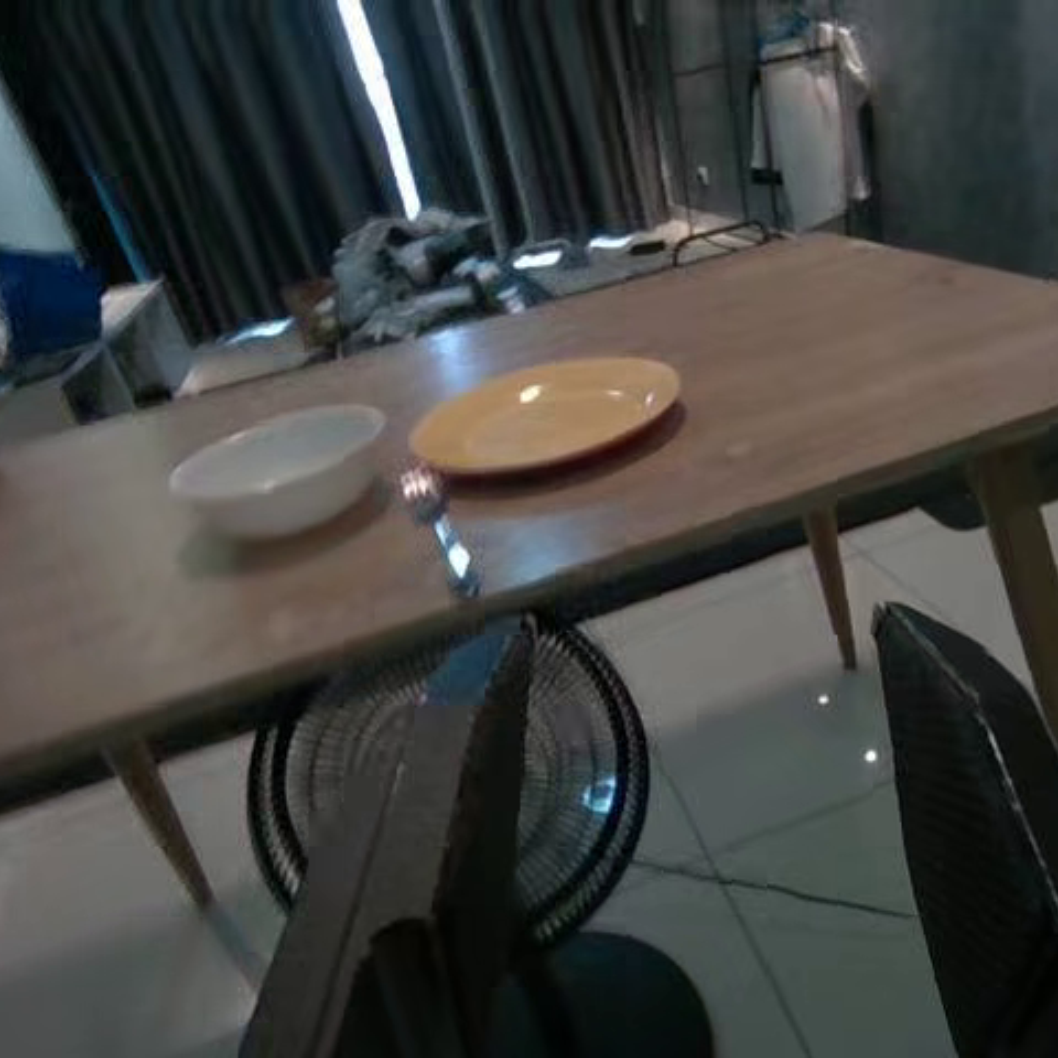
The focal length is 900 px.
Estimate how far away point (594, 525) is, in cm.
54.4
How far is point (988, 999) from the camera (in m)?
0.074
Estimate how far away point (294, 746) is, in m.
0.736
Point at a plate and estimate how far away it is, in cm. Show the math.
Location: (554, 413)
Opposite edges: (413, 448), (676, 382)
Size in pixels = sqrt((676 - 413)^2 + (448 - 382)^2) = 271 px
Actual size: about 20.7 cm
Depth = focal length * actual size / size in pixels = 900 * 20.7 / 271 = 68.7 cm
